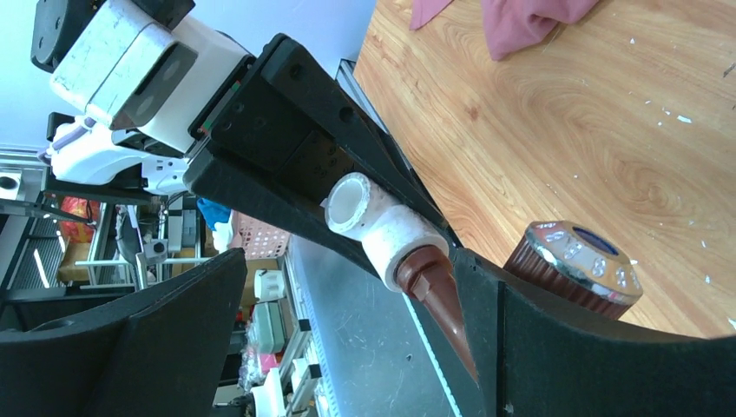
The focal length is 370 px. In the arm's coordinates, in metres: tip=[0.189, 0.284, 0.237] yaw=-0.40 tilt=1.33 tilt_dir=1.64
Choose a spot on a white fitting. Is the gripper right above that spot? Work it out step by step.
White fitting: pixel (366, 216)
Going straight down, the gripper lands at: (437, 257)
Offset right in the picture ≈ -0.026 m
Offset up in the picture ≈ 0.020 m
Picture right, in the arm's axes = (cos(yaw), sin(yaw)) = (cos(-0.40), sin(-0.40)) = (0.921, -0.389)
Picture up, in the arm's axes = (-sin(yaw), cos(yaw)) = (0.389, 0.921)
Move = offset right × picture right + offset up × picture up = -0.026 × (0.921, -0.389) + 0.020 × (0.389, 0.921) = (-0.016, 0.029) m
New position = tip + move = (0.189, 0.284) + (-0.016, 0.029) = (0.173, 0.313) m
Distance to move = √((-0.016)² + 0.029²) = 0.033 m
Lined up (within 0.02 m)? 0.033 ≥ 0.02, so no
